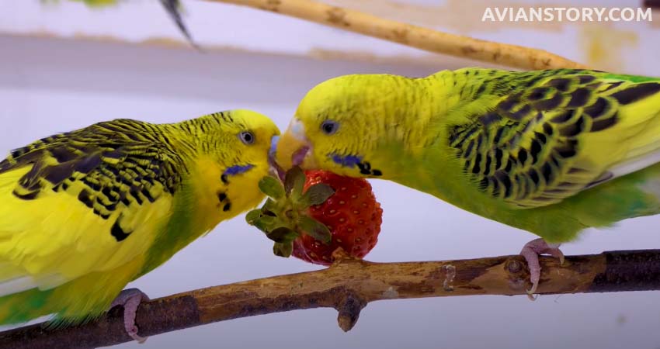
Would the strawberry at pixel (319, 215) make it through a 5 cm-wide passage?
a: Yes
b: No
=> a
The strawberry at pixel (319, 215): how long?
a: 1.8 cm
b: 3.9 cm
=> b
